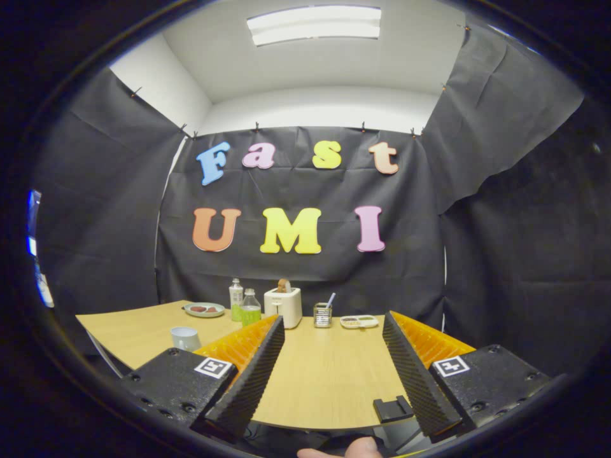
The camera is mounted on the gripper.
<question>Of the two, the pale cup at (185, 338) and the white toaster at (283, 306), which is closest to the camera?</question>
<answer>pale cup</answer>
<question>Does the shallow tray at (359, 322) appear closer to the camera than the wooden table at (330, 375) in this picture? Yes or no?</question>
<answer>no</answer>
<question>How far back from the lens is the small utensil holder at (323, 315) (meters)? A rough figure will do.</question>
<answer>0.78</answer>
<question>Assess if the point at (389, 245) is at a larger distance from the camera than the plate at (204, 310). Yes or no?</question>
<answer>yes</answer>
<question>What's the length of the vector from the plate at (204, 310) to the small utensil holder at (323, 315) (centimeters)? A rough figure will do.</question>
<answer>58</answer>
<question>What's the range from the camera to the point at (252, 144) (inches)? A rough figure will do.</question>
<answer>53</answer>
